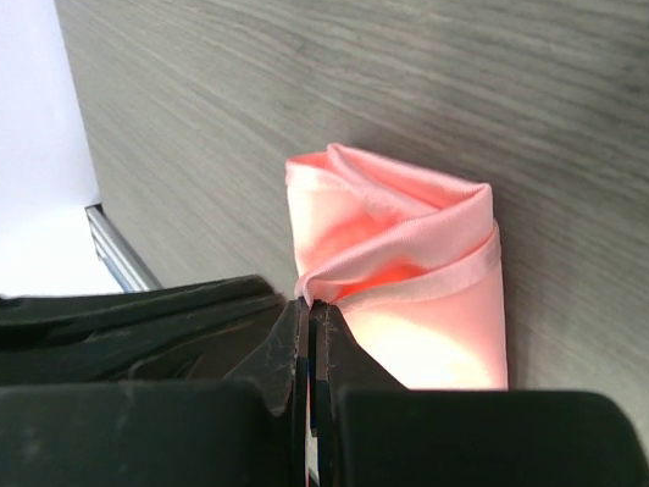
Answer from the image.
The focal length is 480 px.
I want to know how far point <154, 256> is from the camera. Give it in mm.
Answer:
450 millimeters
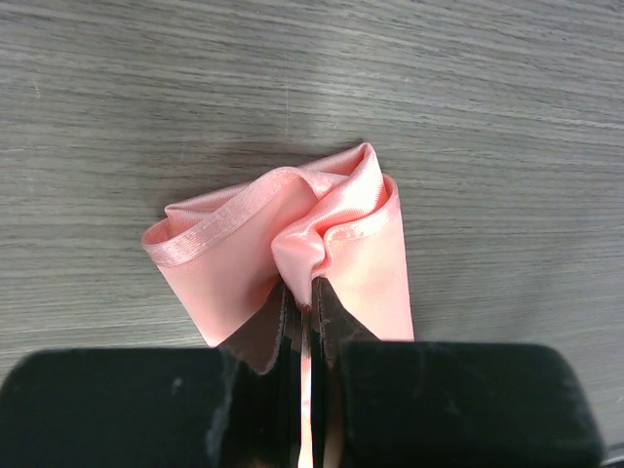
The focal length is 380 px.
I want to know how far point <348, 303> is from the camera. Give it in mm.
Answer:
154 millimeters
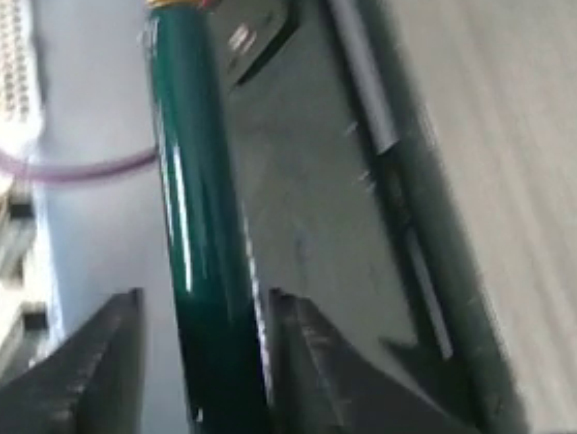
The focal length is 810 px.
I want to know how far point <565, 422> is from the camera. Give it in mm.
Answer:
263 millimeters
